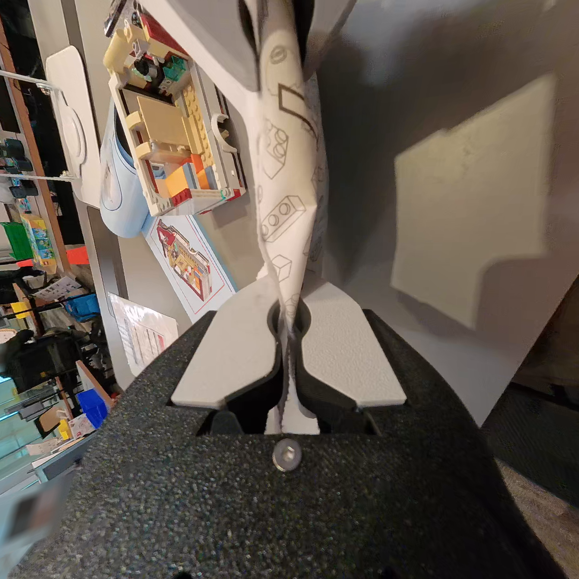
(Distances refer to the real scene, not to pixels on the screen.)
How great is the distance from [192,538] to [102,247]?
613 millimetres

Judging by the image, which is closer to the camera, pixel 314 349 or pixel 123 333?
pixel 314 349

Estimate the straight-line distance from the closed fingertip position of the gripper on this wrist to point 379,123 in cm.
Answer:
11.4

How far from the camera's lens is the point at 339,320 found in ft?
0.297

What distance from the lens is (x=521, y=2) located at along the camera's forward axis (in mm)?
111

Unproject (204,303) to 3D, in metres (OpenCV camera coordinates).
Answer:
(-0.116, 0.019, 0.331)

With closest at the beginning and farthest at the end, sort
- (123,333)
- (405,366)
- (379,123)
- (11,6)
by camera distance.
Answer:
(405,366) < (379,123) < (123,333) < (11,6)

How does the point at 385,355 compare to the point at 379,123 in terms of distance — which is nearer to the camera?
the point at 385,355

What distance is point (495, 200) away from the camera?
134mm

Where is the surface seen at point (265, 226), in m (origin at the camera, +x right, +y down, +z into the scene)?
(-0.009, -0.024, 0.093)

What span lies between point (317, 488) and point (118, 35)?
0.281 meters

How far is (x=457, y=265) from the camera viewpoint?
15.3cm

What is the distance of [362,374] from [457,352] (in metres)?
0.136

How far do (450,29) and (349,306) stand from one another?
0.516ft

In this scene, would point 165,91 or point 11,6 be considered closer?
point 165,91

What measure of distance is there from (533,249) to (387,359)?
0.404ft

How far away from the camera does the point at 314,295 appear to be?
0.341ft

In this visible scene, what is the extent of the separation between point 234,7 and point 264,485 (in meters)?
0.120

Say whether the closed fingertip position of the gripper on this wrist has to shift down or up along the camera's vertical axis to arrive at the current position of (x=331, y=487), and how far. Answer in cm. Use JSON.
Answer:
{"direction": "down", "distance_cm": 4.6}

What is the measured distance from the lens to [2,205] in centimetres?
454.8

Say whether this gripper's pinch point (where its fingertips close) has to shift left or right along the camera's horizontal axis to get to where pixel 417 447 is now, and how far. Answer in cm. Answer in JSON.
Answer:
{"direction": "right", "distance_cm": 2.9}

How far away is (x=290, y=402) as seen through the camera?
28.6 cm

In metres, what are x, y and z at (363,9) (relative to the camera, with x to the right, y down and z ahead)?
(0.044, -0.168, 0.145)

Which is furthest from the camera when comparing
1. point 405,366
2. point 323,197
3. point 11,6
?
point 11,6

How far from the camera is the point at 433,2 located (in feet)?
0.418

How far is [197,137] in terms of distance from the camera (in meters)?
0.226

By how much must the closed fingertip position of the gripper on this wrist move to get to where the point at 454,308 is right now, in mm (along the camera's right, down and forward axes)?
(109, 22, 16)
